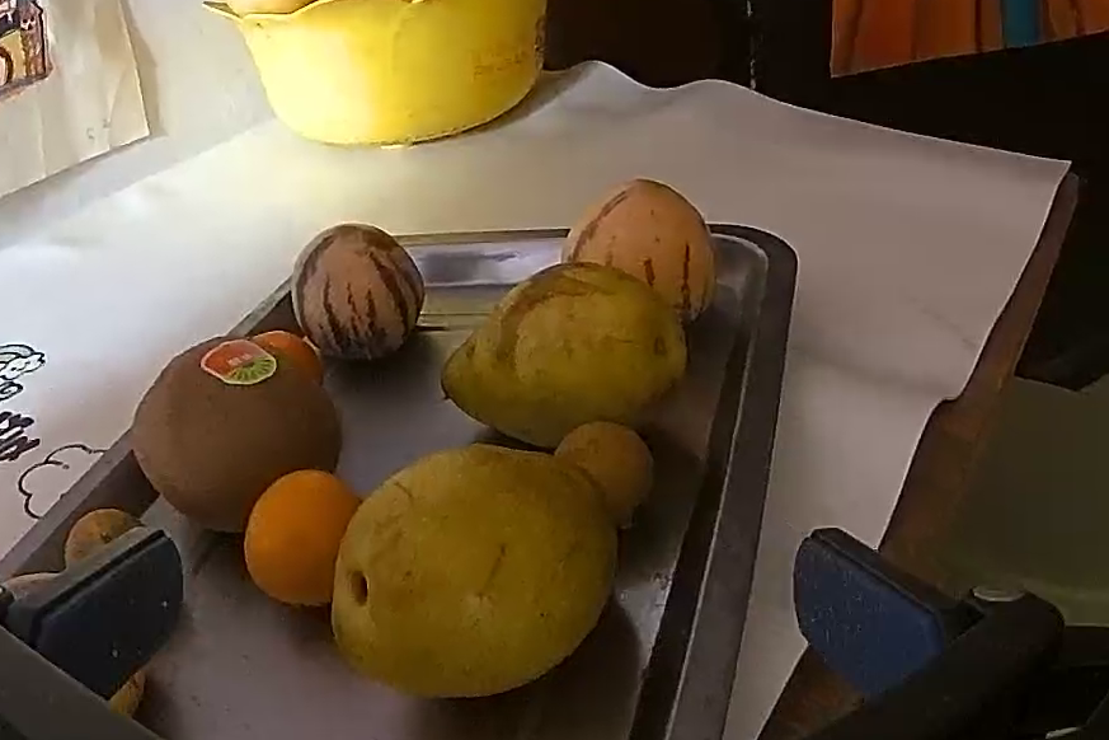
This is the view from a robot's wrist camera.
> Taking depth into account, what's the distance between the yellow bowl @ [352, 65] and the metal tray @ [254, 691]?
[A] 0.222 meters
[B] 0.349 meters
B
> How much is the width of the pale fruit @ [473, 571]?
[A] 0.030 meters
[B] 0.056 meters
B
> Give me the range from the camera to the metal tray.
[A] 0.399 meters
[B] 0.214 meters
B
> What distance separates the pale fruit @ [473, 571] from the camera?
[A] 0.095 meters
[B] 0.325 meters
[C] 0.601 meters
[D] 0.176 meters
D
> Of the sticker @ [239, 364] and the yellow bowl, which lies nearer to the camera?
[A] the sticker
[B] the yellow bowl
A
